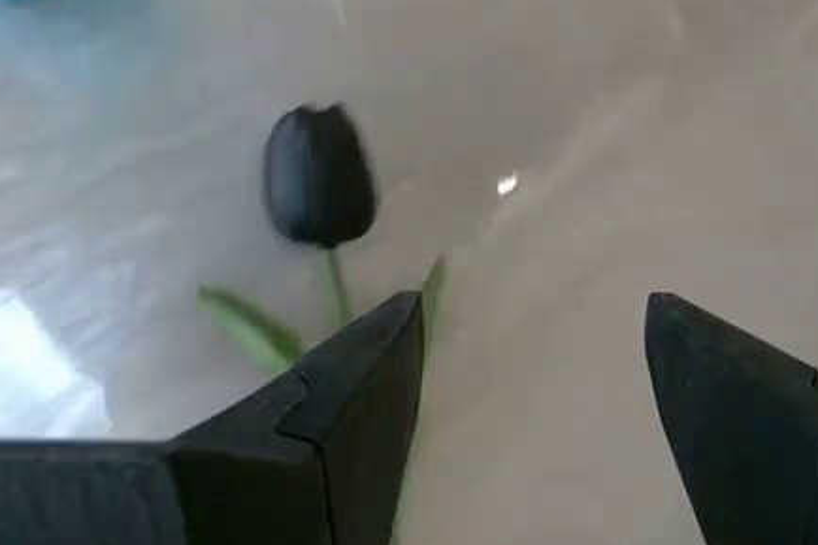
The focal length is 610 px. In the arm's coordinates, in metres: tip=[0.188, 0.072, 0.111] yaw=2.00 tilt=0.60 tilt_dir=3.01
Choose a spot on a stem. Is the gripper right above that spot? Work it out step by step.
Stem: at (342, 304)
Spot straight below the gripper: (401, 317)
Offset right in the picture ≈ -0.022 m
Offset up in the picture ≈ 0.005 m
Picture right, in the arm's axes = (cos(yaw), sin(yaw)) = (cos(2.00), sin(2.00)) = (-0.416, 0.909)
Picture up, in the arm's axes = (-sin(yaw), cos(yaw)) = (-0.909, -0.416)
Move = offset right · picture right + offset up · picture up = -0.022 · (-0.416, 0.909) + 0.005 · (-0.909, -0.416) = (0.005, -0.022) m
Goal = tip + move = (0.188, 0.072) + (0.005, -0.022) = (0.193, 0.050) m
Length of the move = √(0.005² + (-0.022)²) = 0.023 m
Lined up (within 0.02 m)? 0.023 ≥ 0.02, so no
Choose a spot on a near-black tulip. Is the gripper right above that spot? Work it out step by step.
Near-black tulip: at (321, 197)
Spot straight below the gripper: (401, 317)
Offset right in the picture ≈ -0.033 m
Offset up in the picture ≈ 0.037 m
Picture right, in the arm's axes = (cos(yaw), sin(yaw)) = (cos(2.00), sin(2.00)) = (-0.416, 0.909)
Picture up, in the arm's axes = (-sin(yaw), cos(yaw)) = (-0.909, -0.416)
Move = offset right · picture right + offset up · picture up = -0.033 · (-0.416, 0.909) + 0.037 · (-0.909, -0.416) = (-0.020, -0.045) m
Goal = tip + move = (0.188, 0.072) + (-0.020, -0.045) = (0.168, 0.027) m
Length of the move = √((-0.020)² + (-0.045)²) = 0.049 m
Lined up (within 0.02 m)? 0.049 ≥ 0.02, so no
